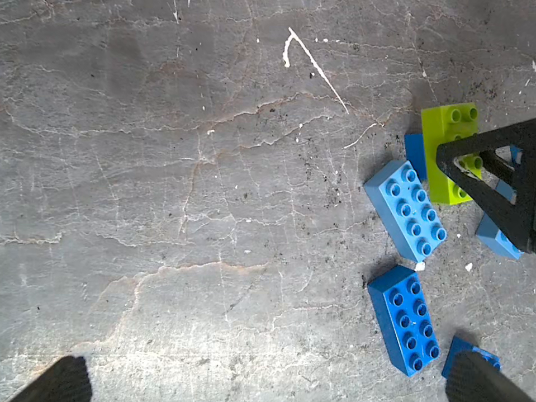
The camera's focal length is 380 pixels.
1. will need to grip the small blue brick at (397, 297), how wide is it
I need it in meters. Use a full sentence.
Measured across, the small blue brick at (397, 297) comes to 0.034 m.
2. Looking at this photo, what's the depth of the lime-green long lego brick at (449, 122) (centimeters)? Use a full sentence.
The lime-green long lego brick at (449, 122) appears at a camera distance of 25.7 cm.
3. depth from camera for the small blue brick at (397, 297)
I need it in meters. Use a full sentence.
Relative to the camera, the small blue brick at (397, 297) sits at a depth of 0.262 m.
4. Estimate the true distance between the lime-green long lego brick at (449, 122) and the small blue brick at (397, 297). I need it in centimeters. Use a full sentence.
A straight line from the lime-green long lego brick at (449, 122) to the small blue brick at (397, 297) would be 11.9 cm long.
